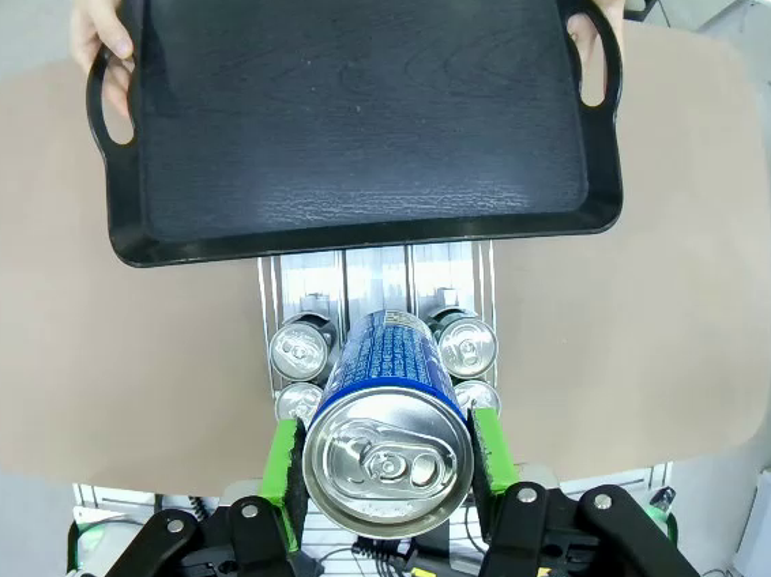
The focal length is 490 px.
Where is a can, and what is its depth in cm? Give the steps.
Location: (387, 460)
Edges: (303, 454), (457, 403)
Apparent size = sqrt((457 - 303)**2 + (454 - 403)**2) = 162 px
Real size ~ 4.6 cm
Distance from the camera = focal length * real size / apparent size = 490 * 4.6 / 162 = 13.9 cm
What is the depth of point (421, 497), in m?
0.14
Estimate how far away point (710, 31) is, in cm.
77.9
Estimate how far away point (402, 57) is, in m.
0.34
